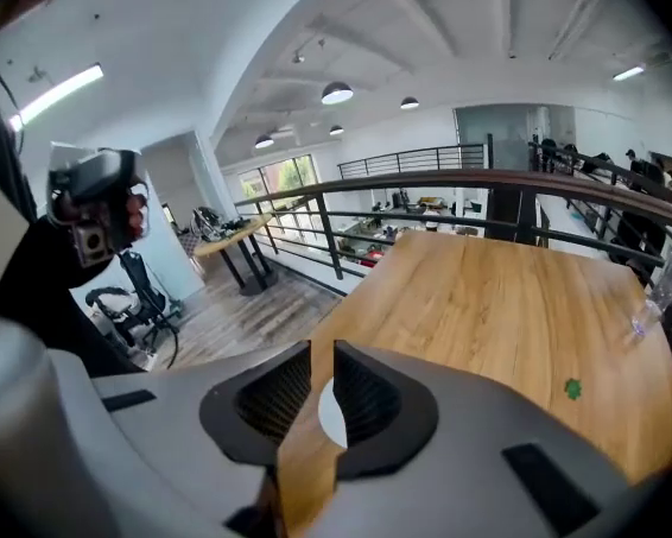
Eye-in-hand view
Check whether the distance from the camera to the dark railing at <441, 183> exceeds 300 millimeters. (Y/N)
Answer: Y
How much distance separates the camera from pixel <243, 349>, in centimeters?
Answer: 132.8 centimeters or so.
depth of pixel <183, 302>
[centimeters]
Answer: It's roughly 209.1 centimeters from the lens.
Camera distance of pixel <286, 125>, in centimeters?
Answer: Close to 406.4 centimeters.
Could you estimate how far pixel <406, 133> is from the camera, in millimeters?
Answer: I'd estimate 4174 millimeters.
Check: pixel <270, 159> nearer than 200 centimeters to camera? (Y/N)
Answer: N
